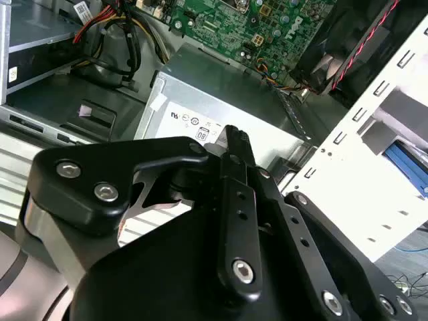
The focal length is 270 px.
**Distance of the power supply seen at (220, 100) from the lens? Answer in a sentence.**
In this image, the depth of the power supply seen at (220, 100) is roughly 20.8 cm.

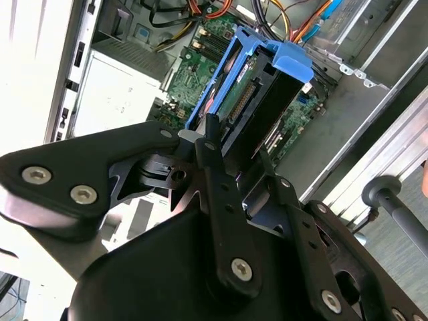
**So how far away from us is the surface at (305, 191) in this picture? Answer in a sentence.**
From where the picture was taken, the surface at (305, 191) is about 36.4 cm away.

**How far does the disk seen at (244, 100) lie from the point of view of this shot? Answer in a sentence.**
From the lens, the disk seen at (244, 100) is about 13.5 cm away.

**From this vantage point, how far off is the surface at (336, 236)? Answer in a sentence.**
In this image, the depth of the surface at (336, 236) is roughly 10.4 cm.

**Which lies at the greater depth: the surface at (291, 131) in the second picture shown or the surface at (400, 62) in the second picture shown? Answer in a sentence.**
For the surface at (291, 131) in the second picture shown versus the surface at (400, 62) in the second picture shown, the deeper object is the surface at (291, 131) in the second picture shown.

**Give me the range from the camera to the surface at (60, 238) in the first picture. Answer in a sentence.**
The estimated depth of the surface at (60, 238) in the first picture from the camera is 6.9 cm.

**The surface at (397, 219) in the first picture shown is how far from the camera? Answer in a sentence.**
The surface at (397, 219) in the first picture shown sits 48.1 cm from the camera.

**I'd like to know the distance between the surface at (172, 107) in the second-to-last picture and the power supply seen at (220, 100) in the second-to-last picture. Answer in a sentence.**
In the real scene, the surface at (172, 107) in the second-to-last picture and the power supply seen at (220, 100) in the second-to-last picture are separated by 3.9 cm, point to point.

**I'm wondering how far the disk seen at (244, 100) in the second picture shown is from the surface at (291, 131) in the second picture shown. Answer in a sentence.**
distance from the surface at (291, 131) in the second picture shown to the disk seen at (244, 100) in the second picture shown is roughly 36.6 cm

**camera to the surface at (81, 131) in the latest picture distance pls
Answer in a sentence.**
The surface at (81, 131) in the latest picture has a depth from the camera of 32.6 cm.

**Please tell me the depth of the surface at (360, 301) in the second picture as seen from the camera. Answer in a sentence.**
The camera is separated from the surface at (360, 301) in the second picture by 8.8 cm.

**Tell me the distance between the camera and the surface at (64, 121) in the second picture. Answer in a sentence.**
Along the camera's viewing axis, the surface at (64, 121) in the second picture is 30.9 cm out.

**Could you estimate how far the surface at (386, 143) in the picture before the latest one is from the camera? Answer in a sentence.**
The z-distance from the camera to the surface at (386, 143) in the picture before the latest one is 35.1 cm.

